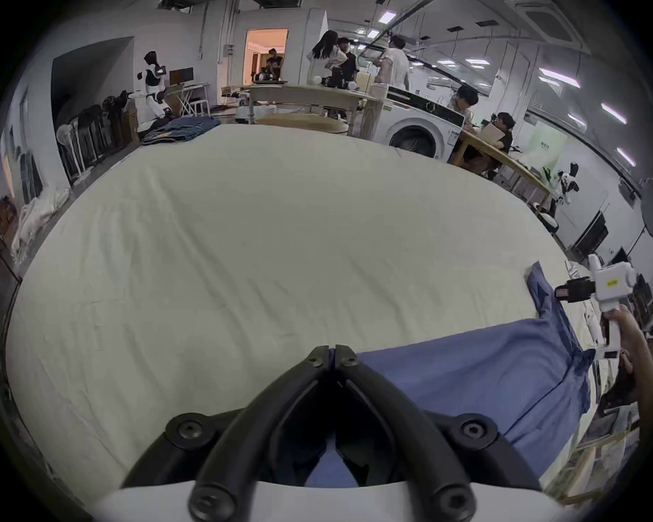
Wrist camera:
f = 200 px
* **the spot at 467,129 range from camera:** 55.3 inches
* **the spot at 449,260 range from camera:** 11.5 inches
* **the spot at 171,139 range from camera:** 17.8 inches
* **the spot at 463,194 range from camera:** 20.6 inches
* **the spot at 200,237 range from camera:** 9.2 inches
